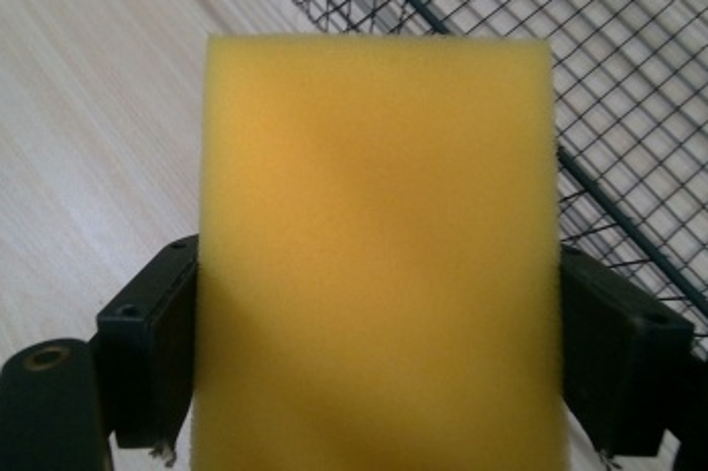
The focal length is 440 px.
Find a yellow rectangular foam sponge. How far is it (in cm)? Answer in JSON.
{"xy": [380, 331], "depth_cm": 7.7}
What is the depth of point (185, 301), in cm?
7.5
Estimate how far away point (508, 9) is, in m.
0.214
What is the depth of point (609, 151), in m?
0.200
